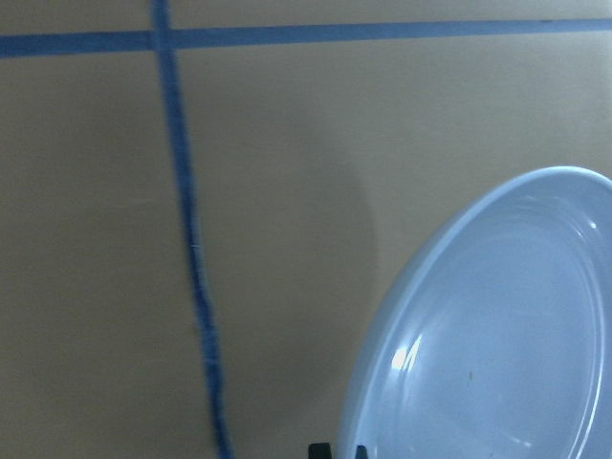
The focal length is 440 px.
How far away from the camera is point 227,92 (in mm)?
242

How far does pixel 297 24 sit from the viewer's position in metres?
0.255

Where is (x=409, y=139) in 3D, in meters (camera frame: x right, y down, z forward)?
(0.069, -0.062, 0.296)

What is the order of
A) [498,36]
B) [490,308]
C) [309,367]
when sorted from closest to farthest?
[490,308] → [309,367] → [498,36]

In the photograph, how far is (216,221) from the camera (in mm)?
246

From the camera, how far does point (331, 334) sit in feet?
0.917

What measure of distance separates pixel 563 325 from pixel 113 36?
0.262 metres

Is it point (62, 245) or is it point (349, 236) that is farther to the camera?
point (349, 236)

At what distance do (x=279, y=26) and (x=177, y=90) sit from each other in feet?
0.230

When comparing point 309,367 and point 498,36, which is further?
point 498,36

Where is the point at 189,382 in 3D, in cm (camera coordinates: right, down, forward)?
(-6.5, 8.4, 24.9)

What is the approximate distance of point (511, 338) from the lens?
8.26 inches

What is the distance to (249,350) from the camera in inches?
10.19

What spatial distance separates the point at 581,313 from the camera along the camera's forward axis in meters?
0.221

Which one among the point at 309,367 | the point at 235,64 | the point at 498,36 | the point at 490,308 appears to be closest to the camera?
the point at 490,308

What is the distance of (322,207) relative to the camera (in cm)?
27.3

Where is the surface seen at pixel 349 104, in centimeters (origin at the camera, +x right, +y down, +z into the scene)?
(2.6, -7.9, 27.4)

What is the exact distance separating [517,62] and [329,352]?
253 millimetres

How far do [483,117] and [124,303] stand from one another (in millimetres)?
269

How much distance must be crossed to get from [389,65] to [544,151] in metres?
0.159

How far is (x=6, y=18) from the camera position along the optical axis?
0.198 m

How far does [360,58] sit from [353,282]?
0.140 meters

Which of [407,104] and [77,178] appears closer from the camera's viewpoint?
[77,178]
